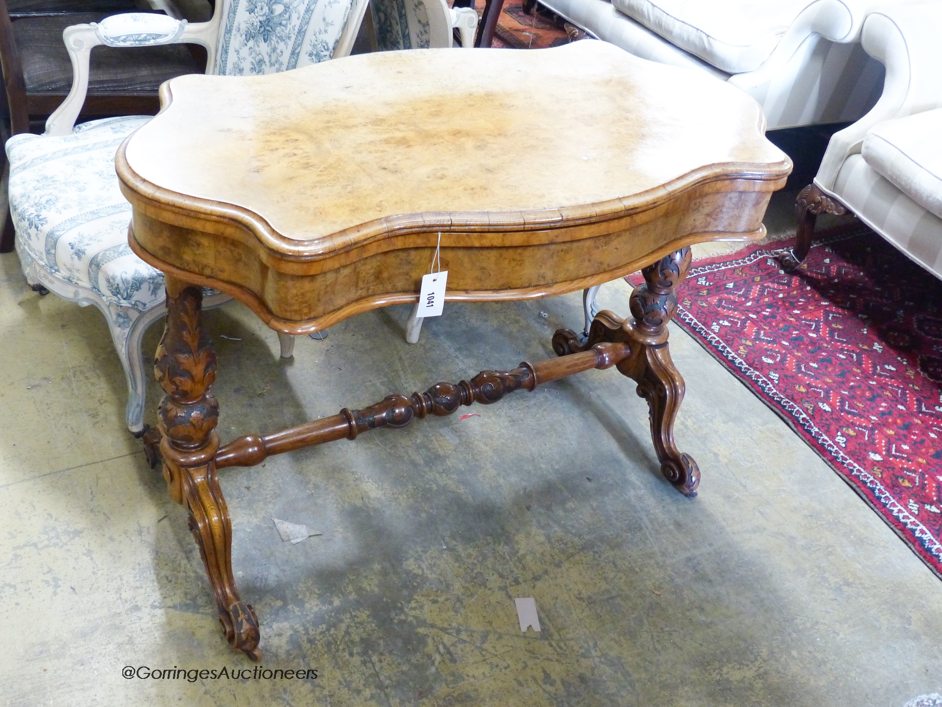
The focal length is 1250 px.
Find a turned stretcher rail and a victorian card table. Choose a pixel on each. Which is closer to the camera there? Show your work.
Turned stretcher rail: pixel (418, 405), depth ≈ 196.5 cm
Victorian card table: pixel (413, 187), depth ≈ 157.3 cm
Depths: 157.3 < 196.5
Closer to the camera: victorian card table
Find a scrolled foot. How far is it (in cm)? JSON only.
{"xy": [807, 222], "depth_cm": 268.5}
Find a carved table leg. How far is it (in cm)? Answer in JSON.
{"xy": [200, 452], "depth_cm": 175.5}
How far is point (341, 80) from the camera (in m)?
1.79
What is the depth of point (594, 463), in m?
2.16
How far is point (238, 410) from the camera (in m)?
2.16
